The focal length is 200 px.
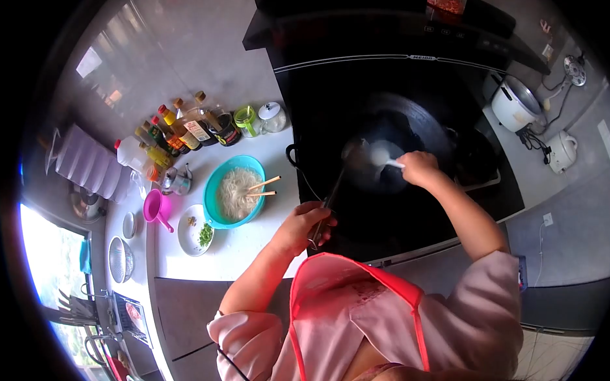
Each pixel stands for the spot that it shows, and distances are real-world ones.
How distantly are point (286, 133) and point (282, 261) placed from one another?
0.51 meters

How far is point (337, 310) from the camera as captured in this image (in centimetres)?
26.7

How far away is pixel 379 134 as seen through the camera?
56.7 cm

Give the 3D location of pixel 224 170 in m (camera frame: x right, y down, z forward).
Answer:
(-0.264, -0.063, 0.617)

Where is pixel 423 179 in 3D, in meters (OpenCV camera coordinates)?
(0.232, -0.022, 0.343)

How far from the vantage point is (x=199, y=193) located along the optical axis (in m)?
0.74

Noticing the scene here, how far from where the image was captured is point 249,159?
0.62 m

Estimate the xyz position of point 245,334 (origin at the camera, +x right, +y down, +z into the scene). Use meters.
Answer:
(-0.107, 0.237, 0.257)

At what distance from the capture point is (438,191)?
0.32 meters

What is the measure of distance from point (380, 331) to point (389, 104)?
57.5 centimetres

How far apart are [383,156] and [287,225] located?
36.2cm

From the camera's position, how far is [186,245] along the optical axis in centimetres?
61.8

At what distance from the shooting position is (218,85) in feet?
1.87

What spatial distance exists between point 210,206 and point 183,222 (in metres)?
0.19

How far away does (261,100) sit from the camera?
26.03 inches

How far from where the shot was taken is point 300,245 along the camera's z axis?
0.33 meters
